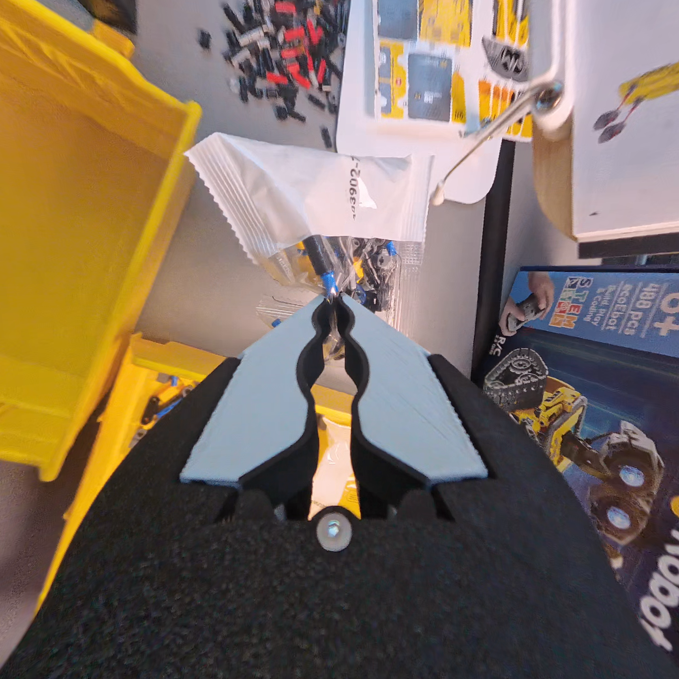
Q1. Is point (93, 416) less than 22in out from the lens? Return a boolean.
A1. true

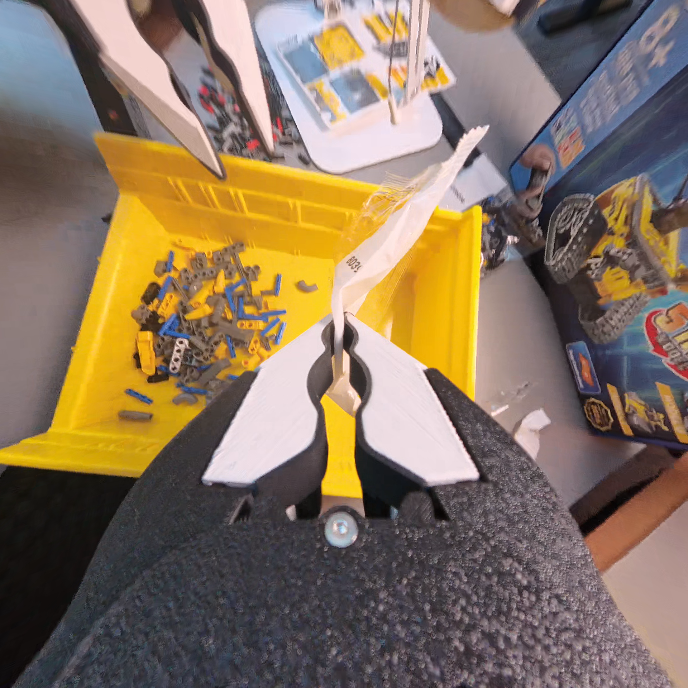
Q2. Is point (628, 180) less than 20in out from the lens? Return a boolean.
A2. true

